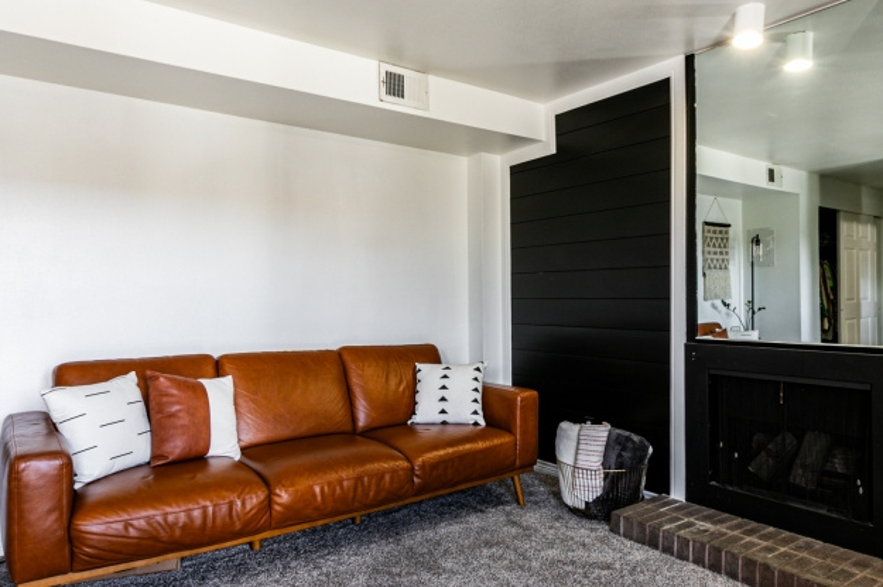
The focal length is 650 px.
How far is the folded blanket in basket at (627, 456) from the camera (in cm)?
331.2
